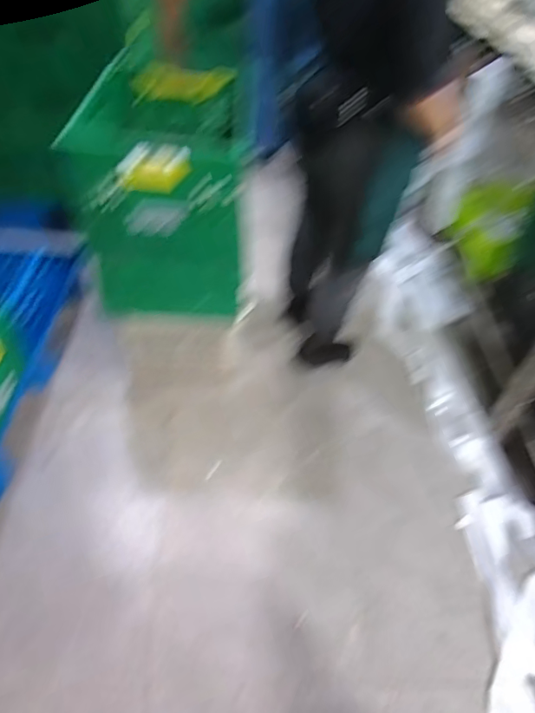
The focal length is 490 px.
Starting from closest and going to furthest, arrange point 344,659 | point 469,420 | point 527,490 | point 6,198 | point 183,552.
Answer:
point 344,659
point 183,552
point 527,490
point 469,420
point 6,198

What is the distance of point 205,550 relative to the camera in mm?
1225

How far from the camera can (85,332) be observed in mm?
1668

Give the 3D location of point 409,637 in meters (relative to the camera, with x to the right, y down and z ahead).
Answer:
(0.345, 0.683, 1.139)

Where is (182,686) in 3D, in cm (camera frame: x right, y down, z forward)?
(-18.4, 71.4, 99.6)

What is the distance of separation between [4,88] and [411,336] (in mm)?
1822

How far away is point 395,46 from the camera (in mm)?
1122

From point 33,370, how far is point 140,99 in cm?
89.2

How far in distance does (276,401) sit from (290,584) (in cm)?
61.5

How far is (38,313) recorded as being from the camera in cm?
158.9

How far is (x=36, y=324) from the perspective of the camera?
5.154ft

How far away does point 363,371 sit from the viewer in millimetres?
1691

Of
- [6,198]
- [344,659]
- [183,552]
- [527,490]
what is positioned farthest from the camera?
[6,198]

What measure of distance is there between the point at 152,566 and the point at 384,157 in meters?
1.207

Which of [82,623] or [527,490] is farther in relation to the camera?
[527,490]

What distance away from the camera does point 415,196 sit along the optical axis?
81.67 inches

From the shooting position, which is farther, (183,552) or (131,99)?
(131,99)

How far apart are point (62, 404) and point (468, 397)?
1355 mm

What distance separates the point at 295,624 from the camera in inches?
42.96

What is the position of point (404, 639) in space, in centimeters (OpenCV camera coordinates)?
(33.1, 68.6, 113.3)

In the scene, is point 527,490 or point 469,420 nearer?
point 527,490

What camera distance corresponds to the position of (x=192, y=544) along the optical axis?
1242 millimetres

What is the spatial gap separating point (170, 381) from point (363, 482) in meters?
0.651
